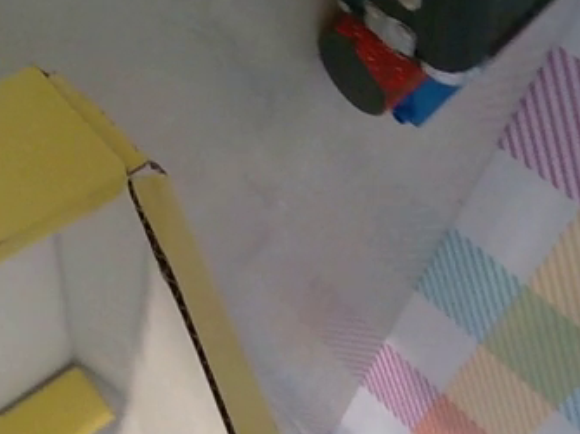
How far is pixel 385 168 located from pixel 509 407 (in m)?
0.334

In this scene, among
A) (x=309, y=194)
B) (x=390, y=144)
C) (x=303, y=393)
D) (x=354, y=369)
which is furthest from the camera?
(x=354, y=369)

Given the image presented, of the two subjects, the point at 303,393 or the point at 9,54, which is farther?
the point at 303,393

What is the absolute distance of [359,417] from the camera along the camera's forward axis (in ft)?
2.629

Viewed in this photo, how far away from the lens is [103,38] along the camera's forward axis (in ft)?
0.650

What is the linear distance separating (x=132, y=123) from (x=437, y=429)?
1.906 ft

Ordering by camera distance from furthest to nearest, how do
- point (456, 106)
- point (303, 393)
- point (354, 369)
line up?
point (354, 369), point (303, 393), point (456, 106)

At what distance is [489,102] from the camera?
1.499 ft

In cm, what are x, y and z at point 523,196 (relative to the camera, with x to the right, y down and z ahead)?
(18.0, -1.5, 53.2)

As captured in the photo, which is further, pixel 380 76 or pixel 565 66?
pixel 565 66

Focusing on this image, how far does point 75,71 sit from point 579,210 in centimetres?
41.1

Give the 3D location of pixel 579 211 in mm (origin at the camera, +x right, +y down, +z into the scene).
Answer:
(211, -3, 503)

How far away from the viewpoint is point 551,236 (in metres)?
0.527

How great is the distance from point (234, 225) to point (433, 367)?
0.418 metres

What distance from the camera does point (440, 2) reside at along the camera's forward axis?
19.9 cm

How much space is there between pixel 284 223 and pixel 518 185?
0.248 metres

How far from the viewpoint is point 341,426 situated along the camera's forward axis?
0.833 metres

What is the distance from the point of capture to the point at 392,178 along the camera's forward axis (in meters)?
0.423

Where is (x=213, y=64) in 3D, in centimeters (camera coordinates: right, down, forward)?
(-2.6, -5.2, 24.0)

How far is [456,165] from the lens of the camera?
49.5 centimetres

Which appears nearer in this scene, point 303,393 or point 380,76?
point 380,76

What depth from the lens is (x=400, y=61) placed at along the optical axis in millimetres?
252

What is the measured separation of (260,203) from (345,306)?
0.738 feet
